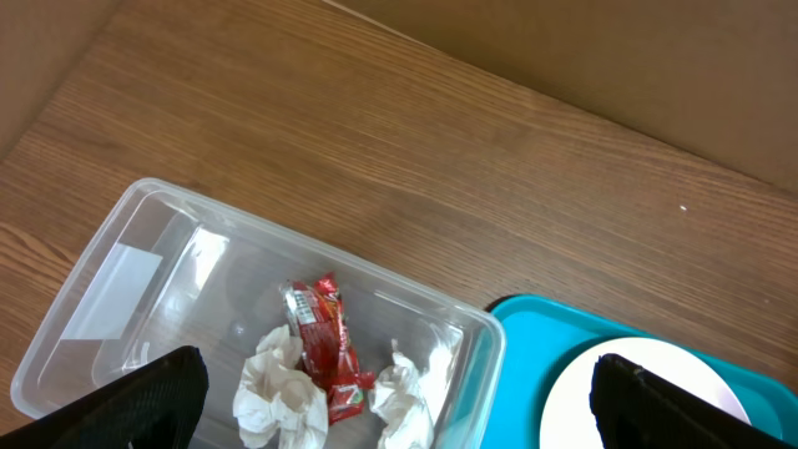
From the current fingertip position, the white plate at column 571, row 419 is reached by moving 15.5 centimeters to the right, 24.6 centimeters down and 17.9 centimeters forward.
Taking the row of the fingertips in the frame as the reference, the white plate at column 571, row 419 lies below it.
